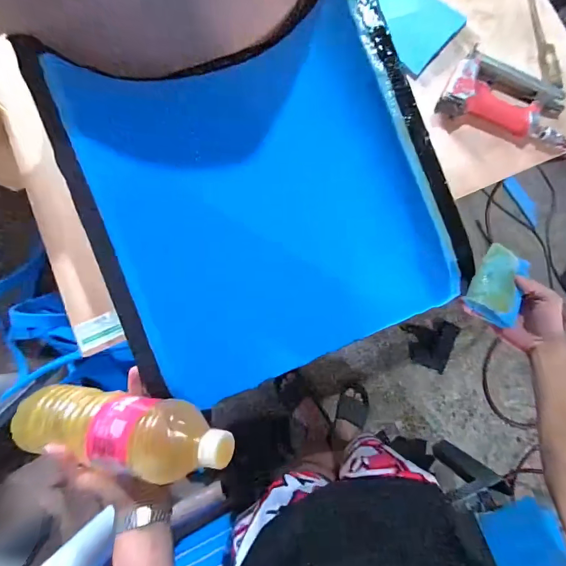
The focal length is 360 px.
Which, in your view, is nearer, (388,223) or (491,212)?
(388,223)

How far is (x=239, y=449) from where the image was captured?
121.7cm

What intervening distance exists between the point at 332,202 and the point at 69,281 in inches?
17.20

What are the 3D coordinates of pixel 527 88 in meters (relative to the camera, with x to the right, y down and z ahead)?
(0.430, -0.342, 0.582)

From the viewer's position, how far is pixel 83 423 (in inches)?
15.66

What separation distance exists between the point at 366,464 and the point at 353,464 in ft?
0.129

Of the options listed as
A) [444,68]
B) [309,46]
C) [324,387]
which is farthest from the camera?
[324,387]

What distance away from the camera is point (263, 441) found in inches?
47.35

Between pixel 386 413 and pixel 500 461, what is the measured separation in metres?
0.405

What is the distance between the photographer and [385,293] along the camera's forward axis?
0.532 metres

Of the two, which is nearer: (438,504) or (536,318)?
(536,318)

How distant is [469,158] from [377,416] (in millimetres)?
906

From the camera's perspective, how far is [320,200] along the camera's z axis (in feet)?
1.796

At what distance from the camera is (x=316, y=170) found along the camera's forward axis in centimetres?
54.2

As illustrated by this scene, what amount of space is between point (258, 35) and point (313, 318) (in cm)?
43.2

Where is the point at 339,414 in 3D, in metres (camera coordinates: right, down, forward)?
(0.191, 0.432, 1.209)

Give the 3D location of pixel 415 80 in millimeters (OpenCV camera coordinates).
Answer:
(240, -365, 615)

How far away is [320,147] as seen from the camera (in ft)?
1.757

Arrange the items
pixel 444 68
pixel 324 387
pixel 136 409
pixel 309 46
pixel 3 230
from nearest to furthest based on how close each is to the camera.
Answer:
1. pixel 136 409
2. pixel 309 46
3. pixel 444 68
4. pixel 324 387
5. pixel 3 230

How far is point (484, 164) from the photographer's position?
58.3cm

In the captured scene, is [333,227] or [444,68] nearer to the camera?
[333,227]

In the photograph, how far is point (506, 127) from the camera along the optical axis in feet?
1.888

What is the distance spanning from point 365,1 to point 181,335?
509 millimetres
